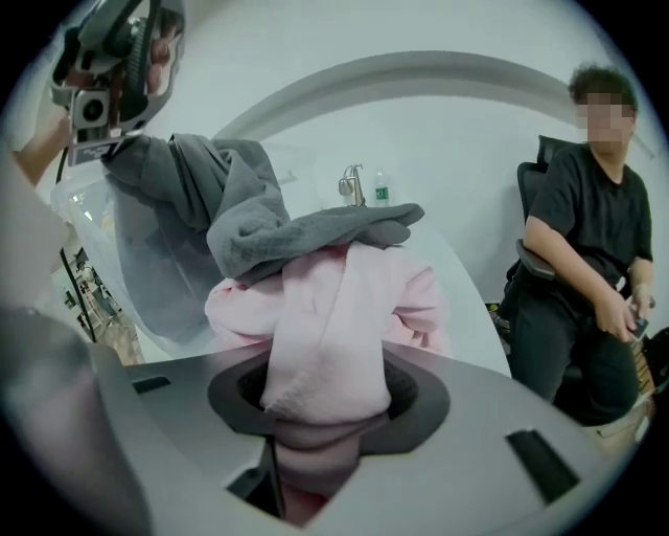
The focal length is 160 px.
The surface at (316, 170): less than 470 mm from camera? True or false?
False
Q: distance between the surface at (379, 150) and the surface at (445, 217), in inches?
19.4 in
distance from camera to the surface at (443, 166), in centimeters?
60.6 cm
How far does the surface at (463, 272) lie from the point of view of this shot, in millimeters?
248 mm
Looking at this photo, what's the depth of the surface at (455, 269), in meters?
0.263 m
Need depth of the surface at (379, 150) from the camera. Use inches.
26.9 in
